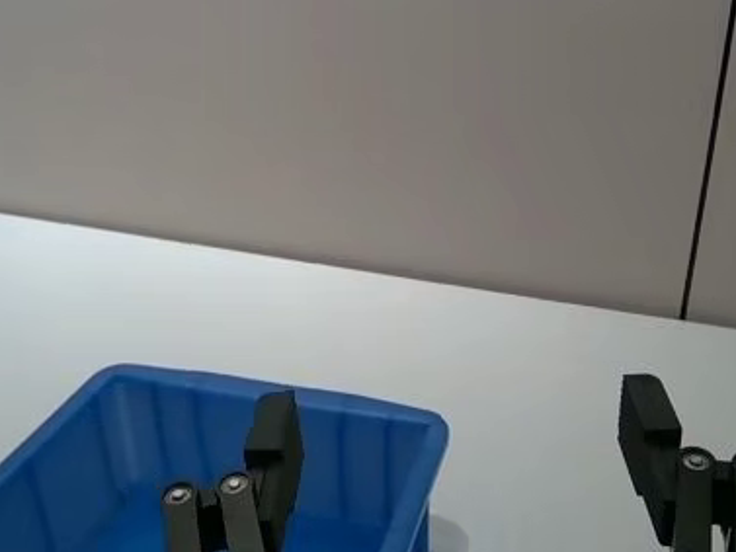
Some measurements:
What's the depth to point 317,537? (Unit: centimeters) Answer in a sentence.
The depth of point 317,537 is 39.4 cm.
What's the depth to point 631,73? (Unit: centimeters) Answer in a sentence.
The depth of point 631,73 is 50.0 cm.
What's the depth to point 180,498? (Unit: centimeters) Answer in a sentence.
The depth of point 180,498 is 14.7 cm.
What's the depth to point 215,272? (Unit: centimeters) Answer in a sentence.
The depth of point 215,272 is 64.3 cm.
